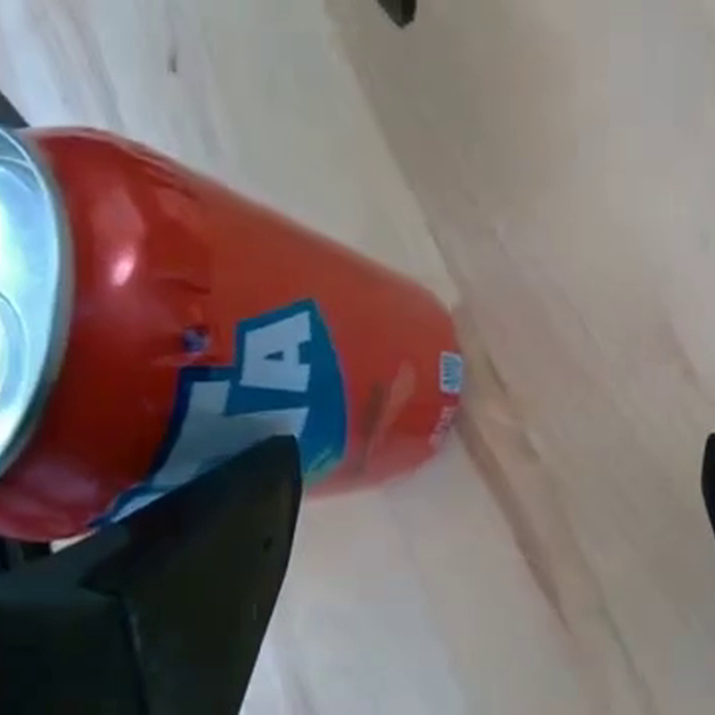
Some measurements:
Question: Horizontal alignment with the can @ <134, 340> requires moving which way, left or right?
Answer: That's left.

